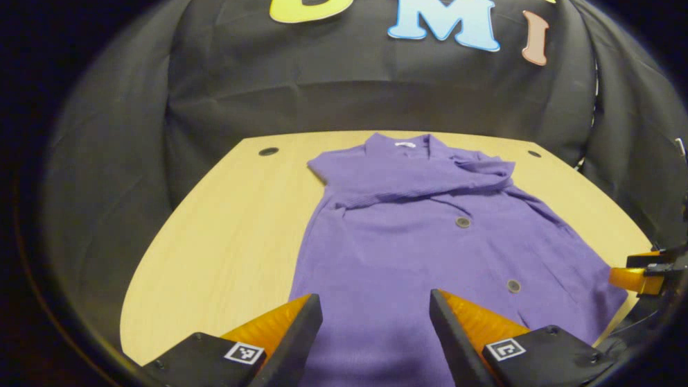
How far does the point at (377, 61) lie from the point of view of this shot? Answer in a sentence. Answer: Looking through the camera, the point at (377, 61) is about 0.605 m away.
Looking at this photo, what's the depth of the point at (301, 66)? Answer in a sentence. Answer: The camera sees the point at (301, 66) at a depth of 0.643 m.
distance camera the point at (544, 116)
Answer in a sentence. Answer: The camera's distance to the point at (544, 116) comes out to 0.580 m.
